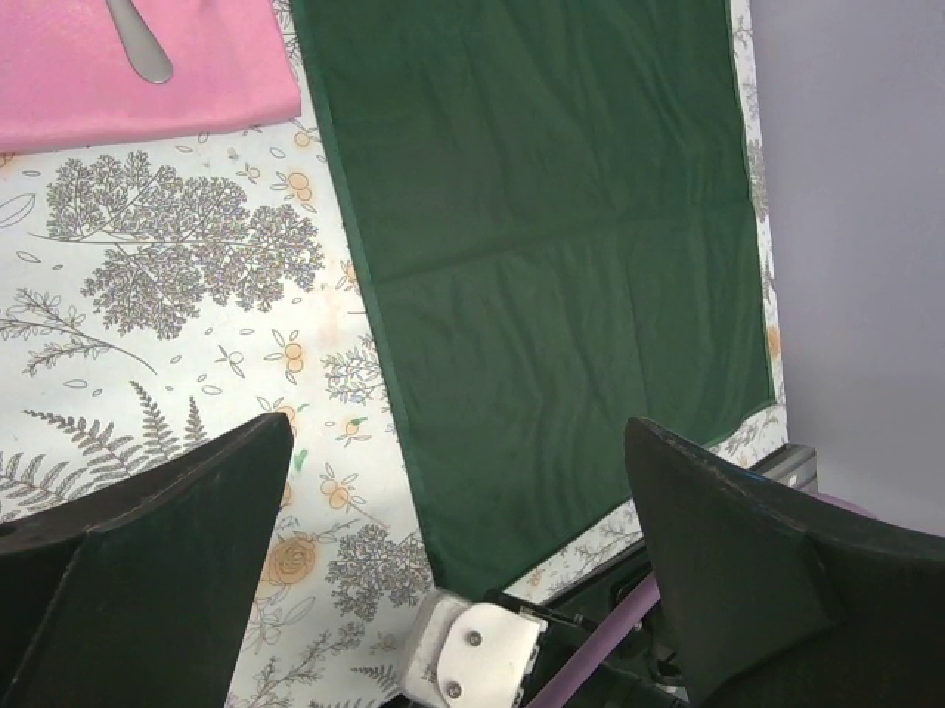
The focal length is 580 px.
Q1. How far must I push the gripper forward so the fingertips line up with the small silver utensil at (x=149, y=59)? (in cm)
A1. 20.6

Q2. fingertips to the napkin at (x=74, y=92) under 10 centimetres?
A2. no

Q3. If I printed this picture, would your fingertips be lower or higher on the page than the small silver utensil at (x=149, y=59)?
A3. lower

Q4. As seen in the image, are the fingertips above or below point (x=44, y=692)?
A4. above

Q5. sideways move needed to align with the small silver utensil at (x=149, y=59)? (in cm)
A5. left by 15.0

